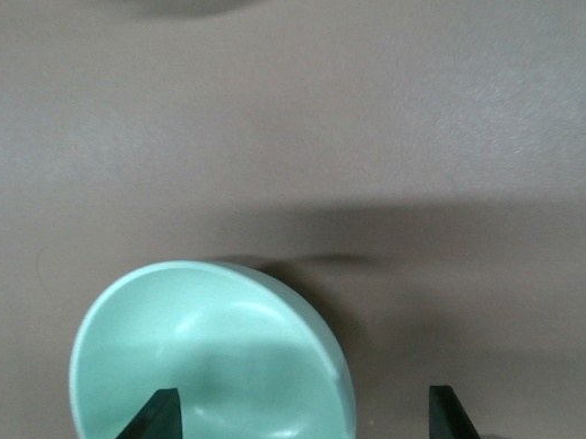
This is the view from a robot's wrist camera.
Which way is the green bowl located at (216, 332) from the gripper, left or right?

left

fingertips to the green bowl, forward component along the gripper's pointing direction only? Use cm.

6.7 cm

